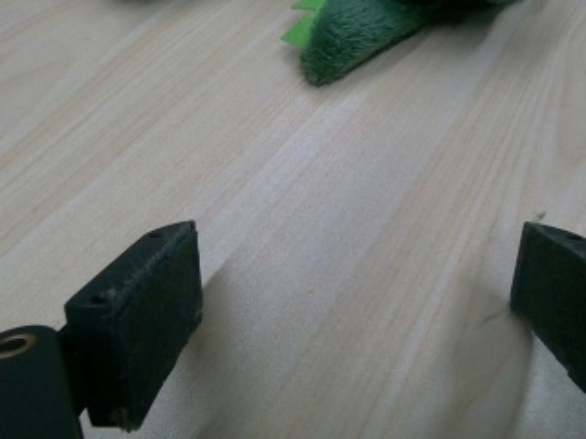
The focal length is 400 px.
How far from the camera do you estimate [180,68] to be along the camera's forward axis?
147mm

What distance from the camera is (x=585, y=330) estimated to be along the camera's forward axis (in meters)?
0.065

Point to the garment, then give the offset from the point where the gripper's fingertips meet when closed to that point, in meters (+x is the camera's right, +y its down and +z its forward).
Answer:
[347,35], offset (0.000, -0.069, 0.018)

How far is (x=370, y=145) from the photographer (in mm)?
126

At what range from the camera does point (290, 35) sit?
14.6 cm

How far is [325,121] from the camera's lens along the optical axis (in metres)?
0.131

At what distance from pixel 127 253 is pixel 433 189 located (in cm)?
8.5

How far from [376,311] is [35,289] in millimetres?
90

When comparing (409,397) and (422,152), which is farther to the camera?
(422,152)

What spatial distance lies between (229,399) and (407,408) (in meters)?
0.041

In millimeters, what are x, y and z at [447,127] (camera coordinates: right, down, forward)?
(51, -31, 127)

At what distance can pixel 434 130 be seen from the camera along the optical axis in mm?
127

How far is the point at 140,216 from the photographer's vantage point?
0.119 metres

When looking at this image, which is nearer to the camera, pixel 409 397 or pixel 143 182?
pixel 409 397

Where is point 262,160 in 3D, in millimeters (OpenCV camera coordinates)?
(-9, -19, 125)

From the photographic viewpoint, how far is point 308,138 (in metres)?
0.129

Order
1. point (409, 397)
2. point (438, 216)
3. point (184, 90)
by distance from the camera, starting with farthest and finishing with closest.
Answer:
point (184, 90), point (438, 216), point (409, 397)

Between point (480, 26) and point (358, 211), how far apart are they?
0.098 m
